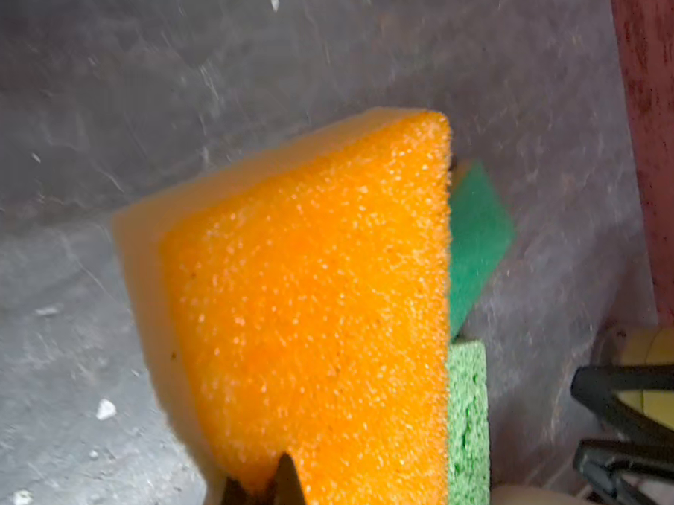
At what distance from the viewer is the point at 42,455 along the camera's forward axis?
0.228 metres

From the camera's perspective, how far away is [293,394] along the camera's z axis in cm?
9.0

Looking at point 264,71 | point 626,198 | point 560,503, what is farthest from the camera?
point 626,198

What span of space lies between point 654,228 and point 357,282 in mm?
694

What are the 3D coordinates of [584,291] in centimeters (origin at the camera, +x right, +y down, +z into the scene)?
(23.5, 3.2, 54.0)

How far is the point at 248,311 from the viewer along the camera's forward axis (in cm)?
8.0

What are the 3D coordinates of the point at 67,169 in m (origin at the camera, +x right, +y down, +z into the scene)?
(-0.133, -0.038, 0.229)

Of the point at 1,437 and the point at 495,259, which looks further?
the point at 495,259

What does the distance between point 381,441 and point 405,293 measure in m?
0.029

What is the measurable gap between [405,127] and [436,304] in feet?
0.122

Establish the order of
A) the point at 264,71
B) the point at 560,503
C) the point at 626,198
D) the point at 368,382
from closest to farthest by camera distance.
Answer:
the point at 368,382 → the point at 264,71 → the point at 560,503 → the point at 626,198

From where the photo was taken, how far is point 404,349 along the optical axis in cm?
11.0

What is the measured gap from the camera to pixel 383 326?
0.104 m

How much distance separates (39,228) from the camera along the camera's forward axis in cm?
22.2

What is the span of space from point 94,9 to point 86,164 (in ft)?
0.249

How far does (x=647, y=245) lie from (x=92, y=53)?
68.4 centimetres

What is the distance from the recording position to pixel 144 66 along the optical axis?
9.87 inches

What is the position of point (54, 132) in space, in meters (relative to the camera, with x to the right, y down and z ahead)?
(-0.138, -0.055, 0.224)

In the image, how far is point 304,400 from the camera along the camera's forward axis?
0.092 m

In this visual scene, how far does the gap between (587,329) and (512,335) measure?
12.1 cm

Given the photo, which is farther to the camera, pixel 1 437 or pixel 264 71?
pixel 264 71

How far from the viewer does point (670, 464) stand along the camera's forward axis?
212 mm

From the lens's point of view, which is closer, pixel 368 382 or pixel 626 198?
pixel 368 382
